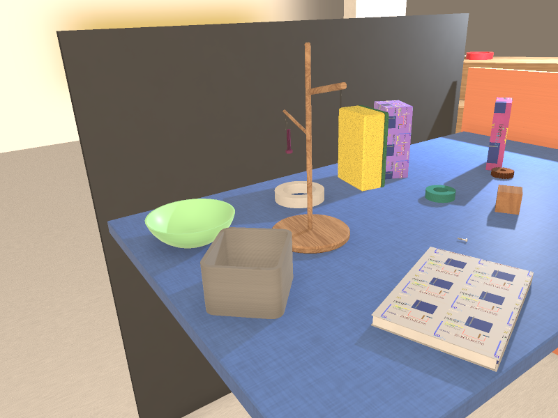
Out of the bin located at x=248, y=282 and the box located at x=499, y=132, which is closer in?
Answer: the bin
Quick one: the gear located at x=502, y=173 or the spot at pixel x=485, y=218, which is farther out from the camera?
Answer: I think the gear located at x=502, y=173.
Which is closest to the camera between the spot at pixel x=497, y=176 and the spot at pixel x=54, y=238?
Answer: The nearer one is the spot at pixel x=497, y=176.
